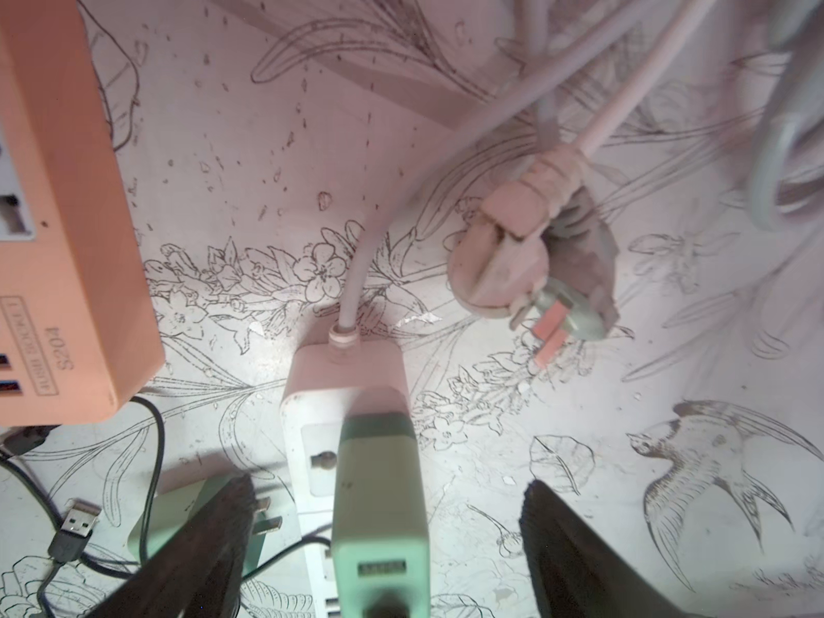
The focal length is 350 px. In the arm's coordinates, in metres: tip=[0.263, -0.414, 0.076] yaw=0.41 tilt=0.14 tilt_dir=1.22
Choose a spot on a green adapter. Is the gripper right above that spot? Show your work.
Green adapter: pixel (382, 514)
Going straight down, the gripper lands at: (389, 498)
Offset right in the image ≈ -0.002 m
Offset up in the image ≈ -0.002 m
Image right, in the arm's axes = (cos(yaw), sin(yaw)) = (cos(0.41), sin(0.41)) = (0.917, 0.399)
Image up, in the arm's axes = (-sin(yaw), cos(yaw)) = (-0.399, 0.917)
Move = offset right * image right + offset up * image up = -0.002 * (0.917, 0.399) + (-0.002) * (-0.399, 0.917) = (-0.001, -0.003) m
Target = tip + move = (0.263, -0.414) + (-0.001, -0.003) = (0.262, -0.417) m
Length of the move = sqrt((-0.001)^2 + (-0.003)^2) = 0.003 m
Lined up (within 0.02 m)? 0.003 < 0.02, so yes
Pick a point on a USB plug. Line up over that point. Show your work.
USB plug: pixel (74, 527)
Going straight down, the gripper lands at: (389, 498)
Offset right in the image ≈ -0.152 m
Offset up in the image ≈ -0.079 m
Image right, in the arm's axes = (cos(yaw), sin(yaw)) = (cos(0.41), sin(0.41)) = (0.917, 0.399)
Image up, in the arm's axes = (-sin(yaw), cos(yaw)) = (-0.399, 0.917)
Move = offset right * image right + offset up * image up = -0.152 * (0.917, 0.399) + (-0.079) * (-0.399, 0.917) = (-0.108, -0.133) m
Target = tip + move = (0.263, -0.414) + (-0.108, -0.133) = (0.155, -0.547) m
Length of the move = sqrt((-0.108)^2 + (-0.133)^2) = 0.171 m
Already lined up (within 0.02 m)? 0.171 >= 0.02, so no
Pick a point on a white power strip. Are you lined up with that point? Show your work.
White power strip: pixel (296, 410)
Going straight down, the gripper lands at: (389, 498)
Offset right in the image ≈ -0.030 m
Offset up in the image ≈ 0.003 m
Image right, in the arm's axes = (cos(yaw), sin(yaw)) = (cos(0.41), sin(0.41)) = (0.917, 0.399)
Image up, in the arm's axes = (-sin(yaw), cos(yaw)) = (-0.399, 0.917)
Move = offset right * image right + offset up * image up = -0.030 * (0.917, 0.399) + 0.003 * (-0.399, 0.917) = (-0.029, -0.009) m
Target = tip + move = (0.263, -0.414) + (-0.029, -0.009) = (0.234, -0.423) m
Length of the move = sqrt((-0.029)^2 + (-0.009)^2) = 0.030 m
Lined up (within 0.02 m)? 0.030 >= 0.02, so no
